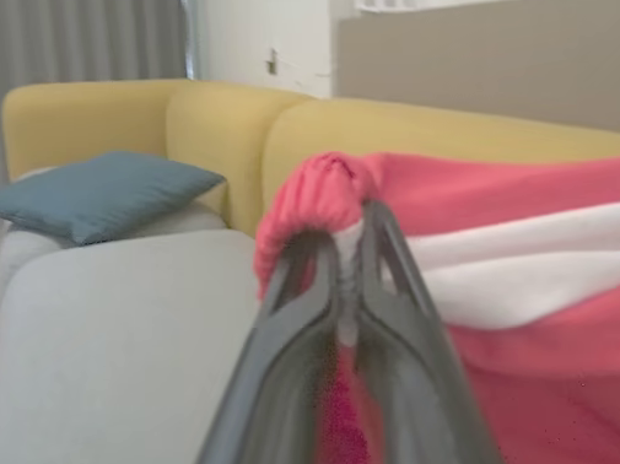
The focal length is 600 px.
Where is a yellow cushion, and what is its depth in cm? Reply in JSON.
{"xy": [224, 114], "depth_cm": 184.0}
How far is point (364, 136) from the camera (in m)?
1.129
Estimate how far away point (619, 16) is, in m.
0.933
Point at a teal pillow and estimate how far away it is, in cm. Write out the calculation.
Pixel: (87, 200)
Endpoints: (14, 224), (200, 169)
Span in the image = sqrt((200 - 14)**2 + (224 - 169)**2) = 194 px
Physical span ~ 49.6 cm
Distance from the camera = focal length * physical span / span in the image = 600 * 49.6 / 194 = 153.4 cm
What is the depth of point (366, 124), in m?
1.158
